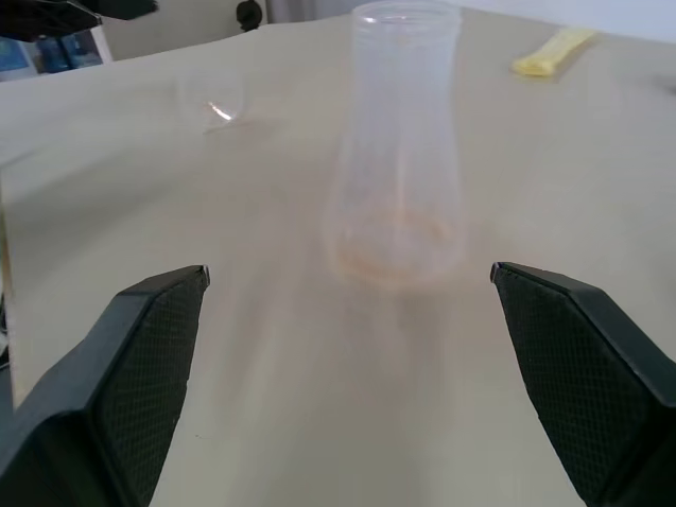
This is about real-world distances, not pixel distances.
**Question:** How distant is point x=58, y=161 from point x=194, y=296?
**Answer:** 37.5 cm

**Question:** Looking at this photo, what's the depth of point x=584, y=380?
**Answer:** 6.8 cm

**Question:** Is the separation between point x=156, y=470 and the camera under 5 cm? True or false?
**Answer:** false

**Question:** What's the depth to point x=58, y=161?
**Answer:** 37.7 cm

**Question:** Which is further into the scene, point x=194, y=296 or point x=244, y=414?
**Answer:** point x=244, y=414

**Question:** Let me know the depth of point x=406, y=355.
**Answer:** 20.2 cm

**Question:** Say whether point x=128, y=482 is located less than 11 cm from the camera that shot this. True or false?
**Answer:** true

